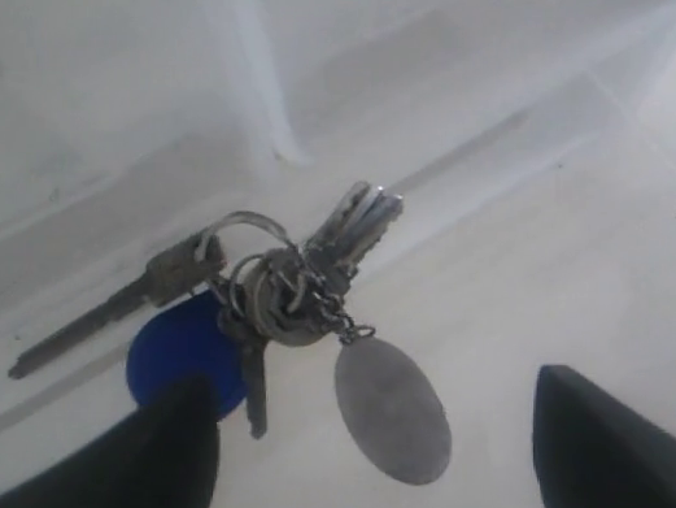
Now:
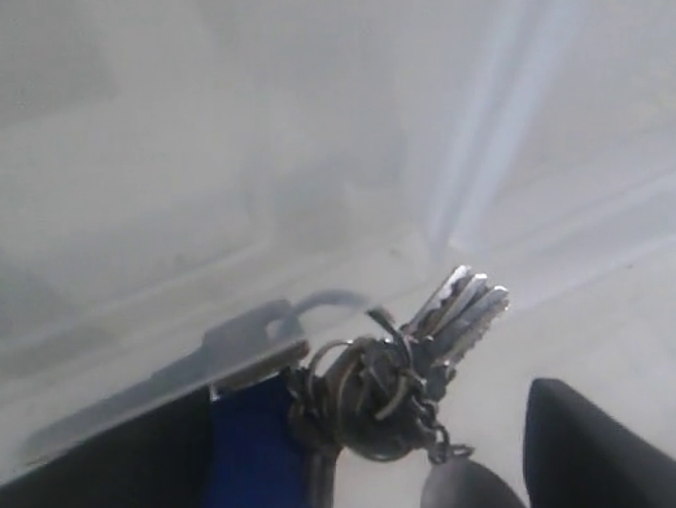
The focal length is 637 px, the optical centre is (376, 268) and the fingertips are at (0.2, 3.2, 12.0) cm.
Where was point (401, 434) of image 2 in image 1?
[312, 322]
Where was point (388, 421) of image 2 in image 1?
[299, 313]
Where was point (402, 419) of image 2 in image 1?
[310, 310]
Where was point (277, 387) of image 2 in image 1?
[208, 298]
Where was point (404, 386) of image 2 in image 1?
[302, 282]
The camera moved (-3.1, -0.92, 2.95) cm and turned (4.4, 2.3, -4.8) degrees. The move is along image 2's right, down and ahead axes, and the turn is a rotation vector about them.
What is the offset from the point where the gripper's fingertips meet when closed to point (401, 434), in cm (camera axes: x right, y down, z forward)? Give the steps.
Match in image 1: (312, 322)
Lens distortion: small
Corrected for the turn = (312, 322) rotated by (-4.4, -2.3, 4.8) degrees = (279, 365)
Shift in x = 279 - 401 = -122 px
Pixels from centre = 279 - 376 = -97 px
Depth = (focal length × move right - pixels from centre × move ahead) / shift = (637 × (-3.1) - (-97) × 2.95) / (-122) = (-1974.7 - (-286.15)) / (-122) = -1688.55 / (-122) = 13.8 cm
Right of the camera = (x - centre x) × depth / focal length = (401 - 376) × 13.8 / 637 = 0.5 cm
Down from the camera = (y - centre y) × depth / focal length = (434 - 268) × 13.8 / 637 = 3.6 cm
From the fingertips = (right, down, depth) - fingertips = (0.5, 3.6, 13.8) - (0.2, 3.2, 12.0) = (0.3, 0.4, 1.8) cm
If I closed now, would that point be between the fingertips? no
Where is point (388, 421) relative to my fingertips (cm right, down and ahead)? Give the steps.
Match in image 1: (299, 313)
Lens distortion: small
Corrected for the turn = (299, 313) rotated by (-4.4, -2.3, 4.8) degrees = (267, 355)
Shift in x = 267 - 388 = -121 px
Pixels from centre = 267 - 376 = -109 px
Depth = (focal length × move right - pixels from centre × move ahead) / shift = (637 × (-3.1) - (-109) × 2.95) / (-121) = (-1974.7 - (-321.55)) / (-121) = -1653.15 / (-121) = 13.7 cm
Right of the camera = (x - centre x) × depth / focal length = (388 - 376) × 13.7 / 637 = 0.3 cm
Down from the camera = (y - centre y) × depth / focal length = (421 - 268) × 13.7 / 637 = 3.3 cm
From the fingertips = (right, down, depth) - fingertips = (0.3, 3.3, 13.7) - (0.2, 3.2, 12.0) = (0.1, 0.1, 1.7) cm
If I closed now, would that point be between the fingertips? no
